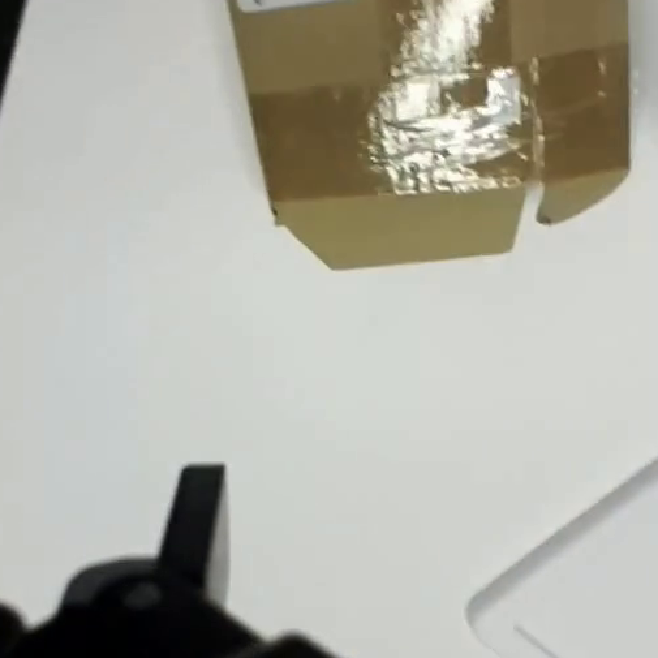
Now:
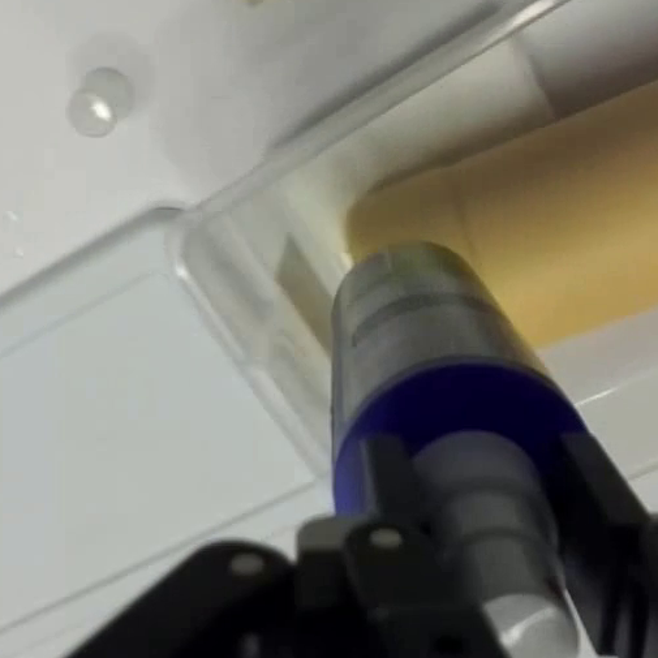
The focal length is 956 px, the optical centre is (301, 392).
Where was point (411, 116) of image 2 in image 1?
out of view
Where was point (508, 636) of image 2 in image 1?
moved
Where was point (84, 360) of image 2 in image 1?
out of view
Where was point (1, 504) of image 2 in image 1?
out of view
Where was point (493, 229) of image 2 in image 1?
out of view
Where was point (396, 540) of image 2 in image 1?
on the gripper
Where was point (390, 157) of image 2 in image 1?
out of view
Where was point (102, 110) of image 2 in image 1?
out of view
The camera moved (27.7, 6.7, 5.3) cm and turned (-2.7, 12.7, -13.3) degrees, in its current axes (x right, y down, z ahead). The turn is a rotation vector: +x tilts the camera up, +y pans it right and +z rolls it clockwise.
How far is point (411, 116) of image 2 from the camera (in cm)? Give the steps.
In image 1: out of view, so can't triangulate
Depth by eye ≈ 43.5 cm
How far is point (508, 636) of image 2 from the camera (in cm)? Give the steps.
In image 1: it moved, so can't triangulate
Depth by eye ≈ 13.3 cm
